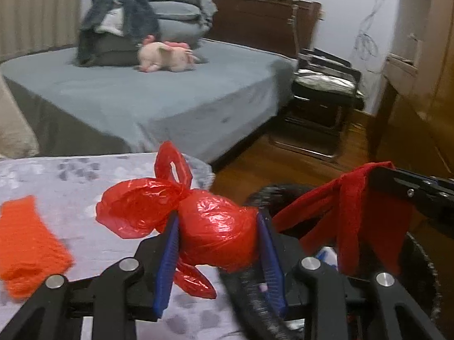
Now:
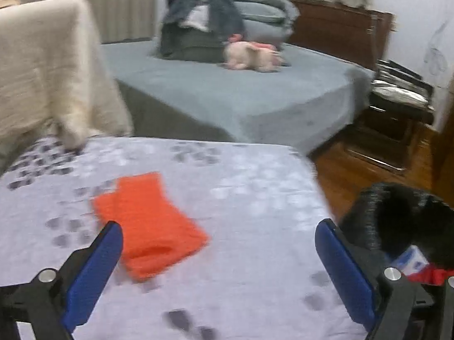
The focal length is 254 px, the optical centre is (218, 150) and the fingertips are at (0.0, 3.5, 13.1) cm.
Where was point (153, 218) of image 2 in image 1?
[25, 241]
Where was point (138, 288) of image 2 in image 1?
[17, 308]
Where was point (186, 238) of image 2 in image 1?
[52, 260]
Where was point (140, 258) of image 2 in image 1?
[14, 280]
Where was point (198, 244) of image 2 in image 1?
[64, 265]
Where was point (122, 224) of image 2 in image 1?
[0, 248]
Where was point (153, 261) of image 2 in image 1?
[24, 283]
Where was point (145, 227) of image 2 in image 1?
[18, 250]
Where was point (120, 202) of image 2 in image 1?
[2, 228]
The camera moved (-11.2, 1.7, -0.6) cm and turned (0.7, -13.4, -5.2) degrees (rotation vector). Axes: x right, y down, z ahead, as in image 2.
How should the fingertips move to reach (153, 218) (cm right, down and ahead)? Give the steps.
In image 1: (25, 241)
Lens distortion: too large to triangulate
Estimated depth ≈ 28.1 cm
Right of the camera ≈ -7.6 cm
Down from the camera ≈ 7.9 cm
Offset = (right, down, depth) - fingertips = (-7.6, 7.9, 28.1) - (0.0, 3.5, 13.1) = (-7.6, 4.4, 15.0) cm
Would the fingertips close on that exact spot? no
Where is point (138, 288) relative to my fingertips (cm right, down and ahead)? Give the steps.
In image 1: (17, 308)
Lens distortion: too large to triangulate
Estimated depth ≈ 23.2 cm
Right of the camera ≈ -8.6 cm
Down from the camera ≈ 14.8 cm
Offset = (right, down, depth) - fingertips = (-8.6, 14.8, 23.2) - (0.0, 3.5, 13.1) = (-8.6, 11.3, 10.1) cm
Would the fingertips close on that exact spot? no
